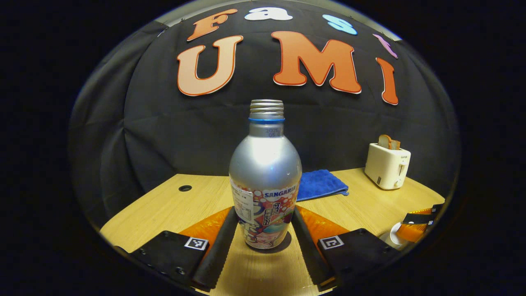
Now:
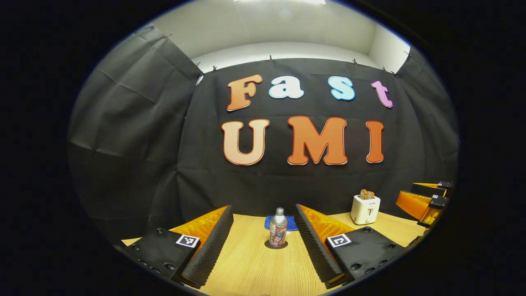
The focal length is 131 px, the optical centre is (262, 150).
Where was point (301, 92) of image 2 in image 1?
[289, 17]
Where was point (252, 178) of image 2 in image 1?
[218, 112]
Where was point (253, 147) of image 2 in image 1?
[218, 67]
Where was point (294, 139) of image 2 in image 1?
[282, 53]
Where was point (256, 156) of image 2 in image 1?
[222, 78]
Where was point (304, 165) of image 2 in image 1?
[301, 87]
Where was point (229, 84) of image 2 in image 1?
[195, 23]
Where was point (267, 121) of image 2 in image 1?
[239, 37]
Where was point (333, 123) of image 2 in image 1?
[337, 45]
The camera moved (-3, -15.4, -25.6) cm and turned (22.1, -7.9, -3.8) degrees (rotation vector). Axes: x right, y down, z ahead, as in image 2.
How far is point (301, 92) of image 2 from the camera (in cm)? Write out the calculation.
In image 1: (289, 17)
Lens distortion: too large to triangulate
Depth by eye ≈ 76.3 cm
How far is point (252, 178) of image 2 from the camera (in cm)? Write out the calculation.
In image 1: (218, 112)
Lens distortion: too large to triangulate
Depth by eye ≈ 69.9 cm
